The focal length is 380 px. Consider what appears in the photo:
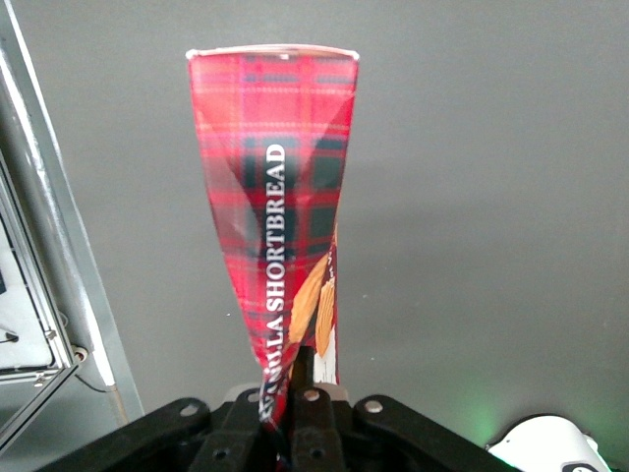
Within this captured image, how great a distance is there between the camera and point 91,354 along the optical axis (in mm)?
1511

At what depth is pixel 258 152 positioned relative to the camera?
0.271 ft

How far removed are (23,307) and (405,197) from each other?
4.765ft

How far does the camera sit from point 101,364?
1.525m

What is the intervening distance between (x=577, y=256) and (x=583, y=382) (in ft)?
0.773

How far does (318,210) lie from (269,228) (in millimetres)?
12

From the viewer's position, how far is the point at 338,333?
1.972 feet

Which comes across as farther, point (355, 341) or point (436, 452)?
point (355, 341)

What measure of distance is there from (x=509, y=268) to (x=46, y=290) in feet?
4.876

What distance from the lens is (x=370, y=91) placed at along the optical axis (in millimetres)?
491

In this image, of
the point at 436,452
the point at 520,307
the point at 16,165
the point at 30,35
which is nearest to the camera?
the point at 436,452

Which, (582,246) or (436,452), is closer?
(436,452)

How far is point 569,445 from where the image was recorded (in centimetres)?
60.6

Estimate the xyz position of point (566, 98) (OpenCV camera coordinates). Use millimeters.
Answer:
(327, -187, 497)

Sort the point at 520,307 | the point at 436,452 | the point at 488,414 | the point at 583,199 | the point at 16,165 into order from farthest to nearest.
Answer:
the point at 16,165, the point at 488,414, the point at 520,307, the point at 583,199, the point at 436,452

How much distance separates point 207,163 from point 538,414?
0.776m

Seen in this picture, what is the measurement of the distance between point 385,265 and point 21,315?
142.1 cm

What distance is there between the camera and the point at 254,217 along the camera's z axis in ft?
0.282

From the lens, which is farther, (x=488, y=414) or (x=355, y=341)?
(x=488, y=414)

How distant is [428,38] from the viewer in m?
0.472

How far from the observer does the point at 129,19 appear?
18.10 inches

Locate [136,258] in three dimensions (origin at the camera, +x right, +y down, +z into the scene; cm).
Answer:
(-26.6, 2.5, 55.8)

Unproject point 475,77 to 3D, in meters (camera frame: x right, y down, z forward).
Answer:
(0.203, -0.211, 0.487)
